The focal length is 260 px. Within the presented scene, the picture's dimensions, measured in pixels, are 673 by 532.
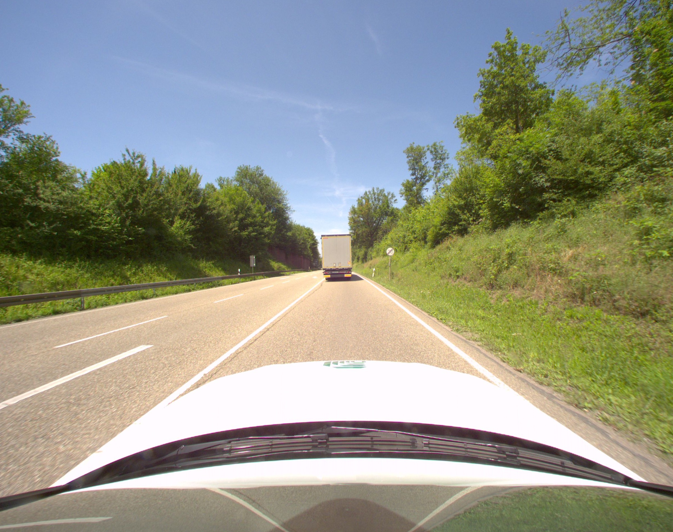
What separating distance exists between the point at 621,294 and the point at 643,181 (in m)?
4.32

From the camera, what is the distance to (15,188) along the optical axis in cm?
1331

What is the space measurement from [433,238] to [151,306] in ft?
56.6

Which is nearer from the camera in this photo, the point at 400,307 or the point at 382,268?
the point at 400,307

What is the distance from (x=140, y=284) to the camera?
16.0 metres

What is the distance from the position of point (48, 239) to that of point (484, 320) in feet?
64.5

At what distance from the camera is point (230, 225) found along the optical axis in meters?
30.6

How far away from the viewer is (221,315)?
8589mm

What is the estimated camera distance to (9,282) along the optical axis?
1030 cm

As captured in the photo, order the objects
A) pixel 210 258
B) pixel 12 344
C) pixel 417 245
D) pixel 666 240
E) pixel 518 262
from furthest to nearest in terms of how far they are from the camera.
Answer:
pixel 210 258
pixel 417 245
pixel 518 262
pixel 12 344
pixel 666 240

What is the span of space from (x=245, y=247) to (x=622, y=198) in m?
35.2

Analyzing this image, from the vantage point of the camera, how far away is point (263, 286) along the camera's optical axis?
20.7 m

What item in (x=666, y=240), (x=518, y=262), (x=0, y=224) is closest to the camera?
(x=666, y=240)

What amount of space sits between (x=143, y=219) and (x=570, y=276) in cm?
2236

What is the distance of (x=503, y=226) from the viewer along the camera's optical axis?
1099 cm

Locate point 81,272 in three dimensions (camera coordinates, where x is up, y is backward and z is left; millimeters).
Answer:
(-316, -13411, 12768)

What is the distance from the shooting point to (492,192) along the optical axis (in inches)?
452

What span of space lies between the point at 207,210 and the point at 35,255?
14.8 meters

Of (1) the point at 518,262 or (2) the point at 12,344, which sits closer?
(2) the point at 12,344

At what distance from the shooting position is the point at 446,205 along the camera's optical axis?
16.5 metres

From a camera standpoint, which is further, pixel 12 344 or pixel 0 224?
pixel 0 224

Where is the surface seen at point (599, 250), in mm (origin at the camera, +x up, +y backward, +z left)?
(349, -5730, -5859)

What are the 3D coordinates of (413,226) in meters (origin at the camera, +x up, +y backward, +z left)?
(3.99, -26.23, -7.75)
